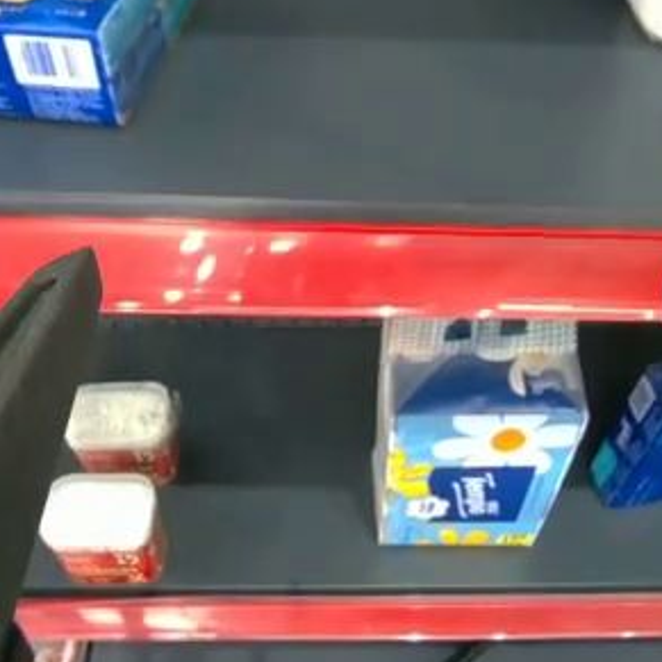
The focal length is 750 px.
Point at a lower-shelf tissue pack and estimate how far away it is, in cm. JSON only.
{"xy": [481, 458], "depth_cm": 54.2}
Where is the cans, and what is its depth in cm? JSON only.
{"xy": [110, 494], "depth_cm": 59.7}
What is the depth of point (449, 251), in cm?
30.8
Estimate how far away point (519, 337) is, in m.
0.536
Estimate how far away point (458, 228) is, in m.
0.311
